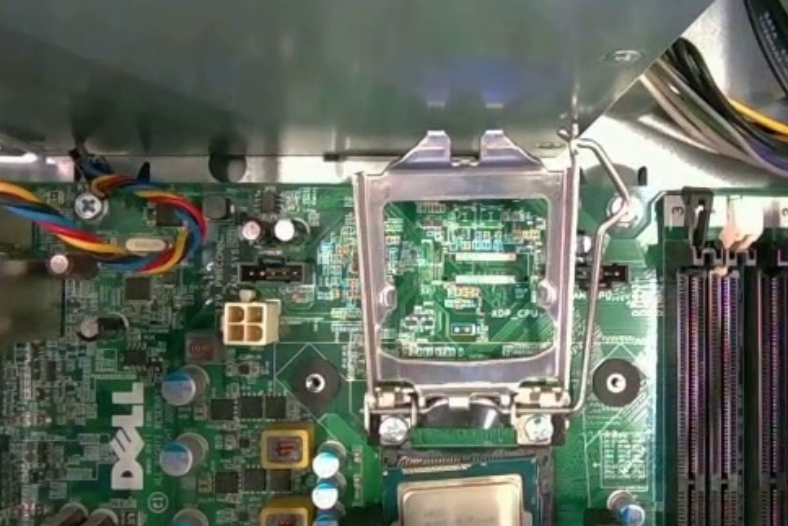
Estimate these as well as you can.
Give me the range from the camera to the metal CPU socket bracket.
It's about 15.6 cm away.

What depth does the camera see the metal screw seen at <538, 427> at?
Its depth is about 16.1 cm.

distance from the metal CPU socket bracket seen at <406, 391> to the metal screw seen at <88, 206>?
Roughly 9.1 cm.

